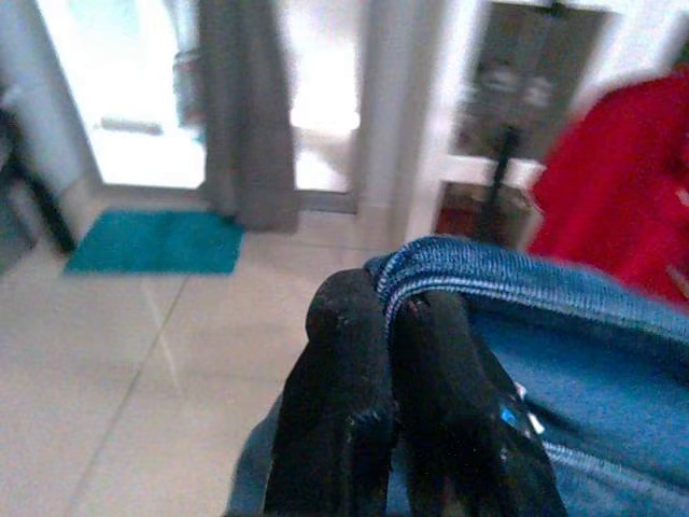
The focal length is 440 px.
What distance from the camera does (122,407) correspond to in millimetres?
958

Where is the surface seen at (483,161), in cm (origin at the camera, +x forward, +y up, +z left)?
(99.5, 22.5, -31.1)

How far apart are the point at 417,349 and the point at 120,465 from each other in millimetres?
1018

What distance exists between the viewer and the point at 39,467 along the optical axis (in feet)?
2.838

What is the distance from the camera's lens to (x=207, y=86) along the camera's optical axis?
1.094 metres

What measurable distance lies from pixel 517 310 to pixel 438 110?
89.5 cm

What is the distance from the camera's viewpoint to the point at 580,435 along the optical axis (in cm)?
10.5

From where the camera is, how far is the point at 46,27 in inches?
46.72

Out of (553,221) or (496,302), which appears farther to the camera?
(553,221)

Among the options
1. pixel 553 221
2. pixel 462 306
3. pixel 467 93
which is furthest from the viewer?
pixel 467 93

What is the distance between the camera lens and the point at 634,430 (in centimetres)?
10.3

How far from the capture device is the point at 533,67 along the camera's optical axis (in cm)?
91.9

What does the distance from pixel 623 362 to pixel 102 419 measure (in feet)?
3.524

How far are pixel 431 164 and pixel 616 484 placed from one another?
0.933 m

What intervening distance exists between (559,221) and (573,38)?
1.402 feet

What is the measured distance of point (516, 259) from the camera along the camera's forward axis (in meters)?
0.097

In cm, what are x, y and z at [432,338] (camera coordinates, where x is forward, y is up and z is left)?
(6.9, -1.3, -1.3)

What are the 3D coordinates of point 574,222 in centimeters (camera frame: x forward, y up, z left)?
(67.4, 5.8, -35.2)

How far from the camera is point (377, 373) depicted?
61mm

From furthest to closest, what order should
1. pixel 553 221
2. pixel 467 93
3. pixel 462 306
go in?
pixel 467 93 > pixel 553 221 > pixel 462 306

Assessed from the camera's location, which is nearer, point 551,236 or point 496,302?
point 496,302

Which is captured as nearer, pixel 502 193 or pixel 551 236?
pixel 551 236
